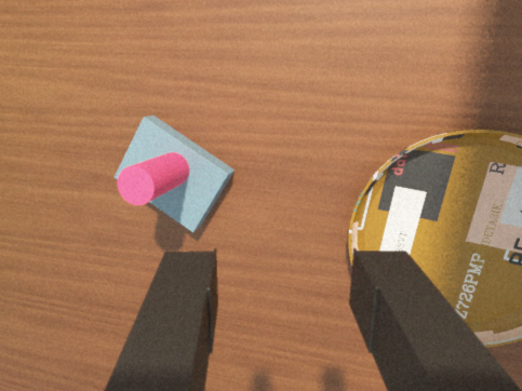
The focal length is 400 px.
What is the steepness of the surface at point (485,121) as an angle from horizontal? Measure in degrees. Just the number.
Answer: 0
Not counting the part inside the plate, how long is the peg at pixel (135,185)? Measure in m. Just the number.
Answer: 0.059
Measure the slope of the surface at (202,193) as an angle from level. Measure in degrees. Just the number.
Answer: 0
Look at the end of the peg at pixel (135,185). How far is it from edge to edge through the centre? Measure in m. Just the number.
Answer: 0.027
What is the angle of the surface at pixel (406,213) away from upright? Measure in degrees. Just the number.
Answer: 90
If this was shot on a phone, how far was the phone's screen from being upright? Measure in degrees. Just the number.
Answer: 70
